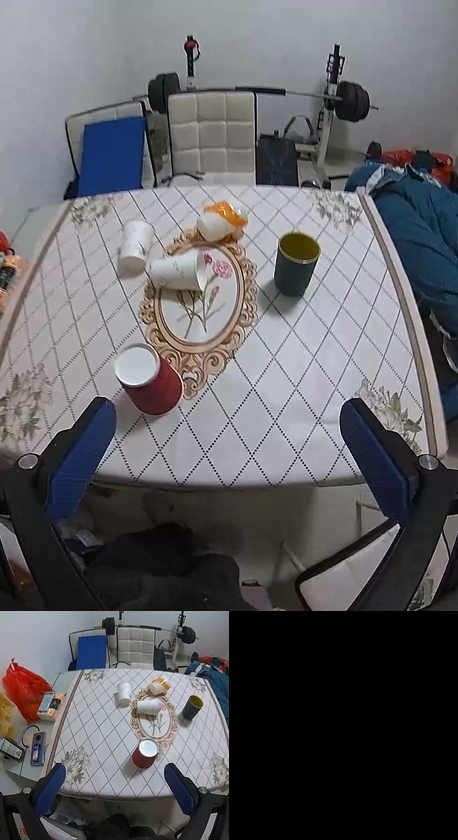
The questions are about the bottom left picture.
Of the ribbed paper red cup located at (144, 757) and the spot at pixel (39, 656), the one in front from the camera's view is the ribbed paper red cup located at (144, 757).
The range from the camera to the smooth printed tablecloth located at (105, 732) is 52.1 centimetres.
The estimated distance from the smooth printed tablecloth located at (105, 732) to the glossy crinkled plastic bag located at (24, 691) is 45.1 centimetres.
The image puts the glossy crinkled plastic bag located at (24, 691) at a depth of 48.7 centimetres.
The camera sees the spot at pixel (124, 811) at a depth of 91.3 centimetres.
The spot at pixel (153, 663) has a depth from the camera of 128.6 centimetres.
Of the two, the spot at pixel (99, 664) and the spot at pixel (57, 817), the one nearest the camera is the spot at pixel (57, 817).
